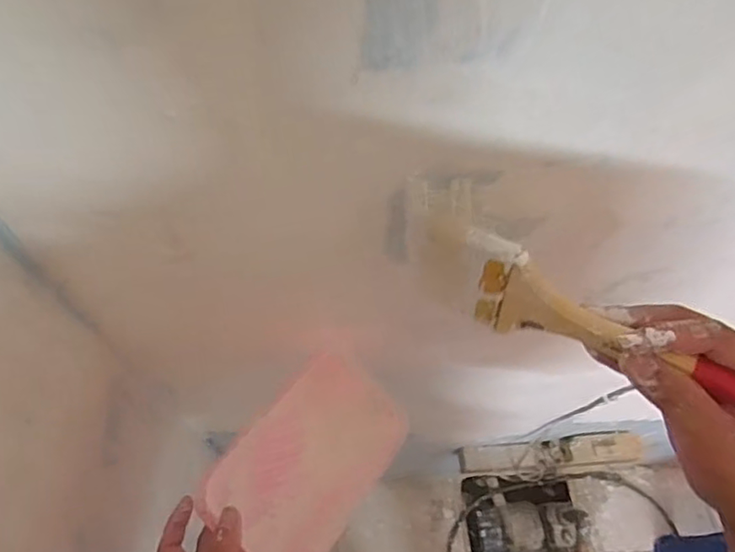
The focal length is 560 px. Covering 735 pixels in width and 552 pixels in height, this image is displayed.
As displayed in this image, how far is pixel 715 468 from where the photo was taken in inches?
12.05

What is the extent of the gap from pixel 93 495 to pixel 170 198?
0.981 feet

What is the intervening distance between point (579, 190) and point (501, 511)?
1151mm

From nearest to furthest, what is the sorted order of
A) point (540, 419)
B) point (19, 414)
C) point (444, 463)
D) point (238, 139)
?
point (238, 139) < point (19, 414) < point (540, 419) < point (444, 463)

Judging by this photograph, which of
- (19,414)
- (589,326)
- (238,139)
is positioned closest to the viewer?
(238,139)

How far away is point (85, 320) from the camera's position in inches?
18.41

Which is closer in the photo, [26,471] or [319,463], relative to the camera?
[26,471]

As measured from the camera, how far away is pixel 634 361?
1.028 ft

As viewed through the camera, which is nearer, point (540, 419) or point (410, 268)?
point (410, 268)

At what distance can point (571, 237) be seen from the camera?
1.378ft

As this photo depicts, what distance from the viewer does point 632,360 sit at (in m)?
0.314

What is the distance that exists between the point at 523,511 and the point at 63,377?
1.241 meters

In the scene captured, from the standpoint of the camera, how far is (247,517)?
489 mm

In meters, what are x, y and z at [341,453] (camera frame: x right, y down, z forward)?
(-0.025, 0.162, 0.523)

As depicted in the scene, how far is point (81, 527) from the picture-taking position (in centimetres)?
45.3

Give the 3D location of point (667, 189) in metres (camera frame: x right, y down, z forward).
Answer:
(0.198, -0.059, 0.385)

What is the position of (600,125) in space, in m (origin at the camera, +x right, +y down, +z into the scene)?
(0.128, -0.084, 0.315)

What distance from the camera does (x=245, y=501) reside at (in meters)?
0.497

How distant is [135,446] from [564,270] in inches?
17.54

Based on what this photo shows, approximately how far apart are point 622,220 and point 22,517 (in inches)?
18.32

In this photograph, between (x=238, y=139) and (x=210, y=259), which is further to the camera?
(x=210, y=259)

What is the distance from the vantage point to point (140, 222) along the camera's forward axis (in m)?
0.352

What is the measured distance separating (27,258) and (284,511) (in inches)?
11.76
